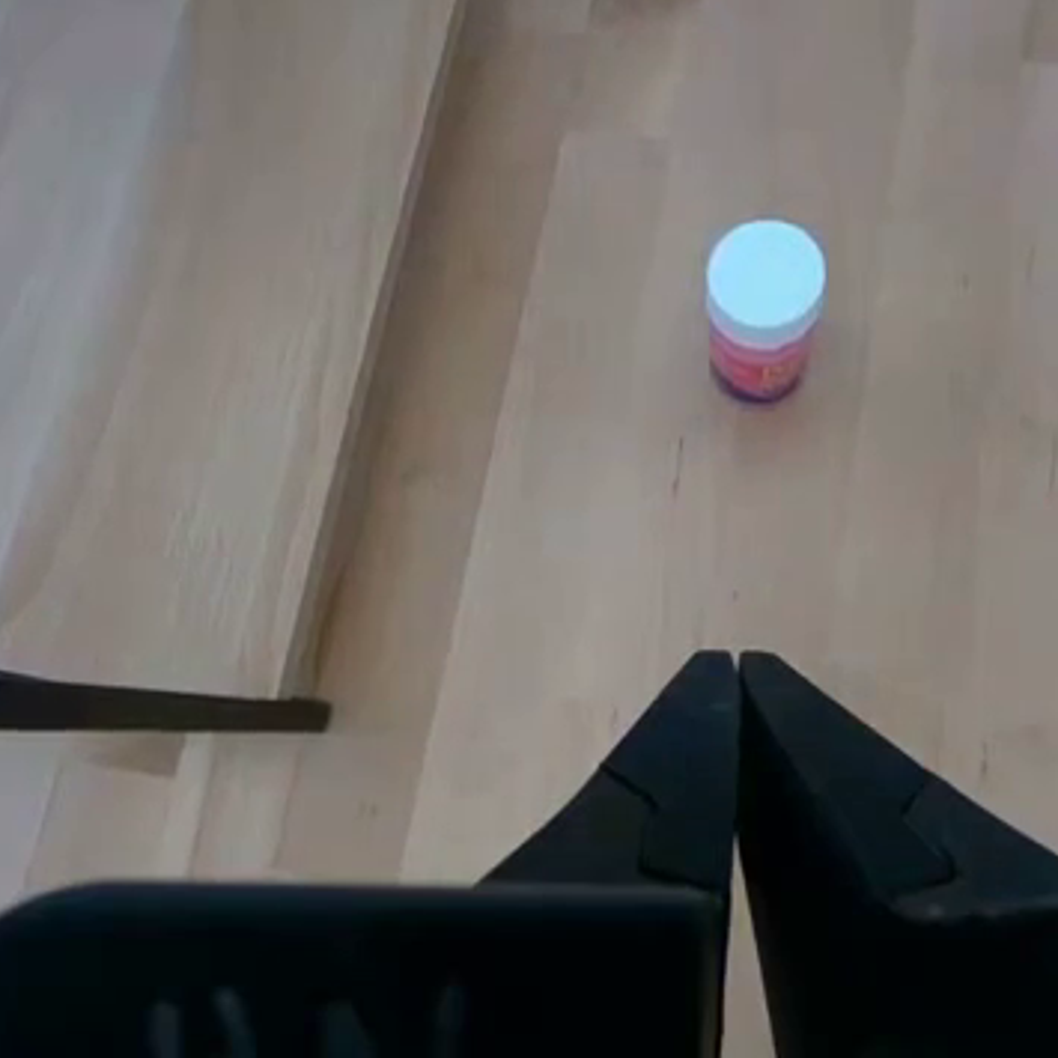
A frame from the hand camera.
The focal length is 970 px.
Query: How far should the jaws open to grab the white cap at (767, 257)?
A. 7 cm B. 15 cm C. 29 cm D. 4 cm
Result: D. 4 cm
